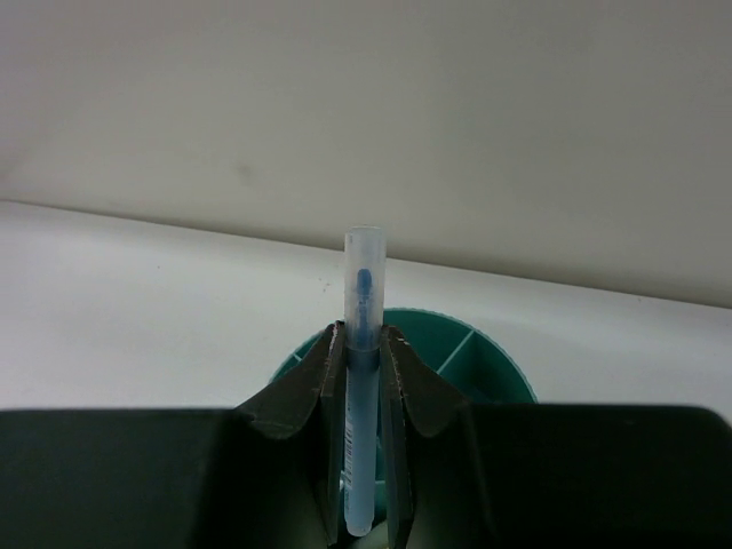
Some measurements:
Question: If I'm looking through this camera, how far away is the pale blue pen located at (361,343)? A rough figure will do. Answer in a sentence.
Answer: The pale blue pen located at (361,343) is at a depth of 140 millimetres.

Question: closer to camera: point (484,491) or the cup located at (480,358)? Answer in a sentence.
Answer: In the comparison between point (484,491) and the cup located at (480,358), the closer to the camera is point (484,491).

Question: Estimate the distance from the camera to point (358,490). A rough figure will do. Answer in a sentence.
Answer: The range from the camera to point (358,490) is 164 millimetres.

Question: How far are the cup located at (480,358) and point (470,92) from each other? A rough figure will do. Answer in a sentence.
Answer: Taking depth into account, the cup located at (480,358) and point (470,92) are 162 millimetres apart.

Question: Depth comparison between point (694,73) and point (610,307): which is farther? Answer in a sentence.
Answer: Comparing how far point (694,73) and point (610,307) are from the camera, the farther is point (610,307).

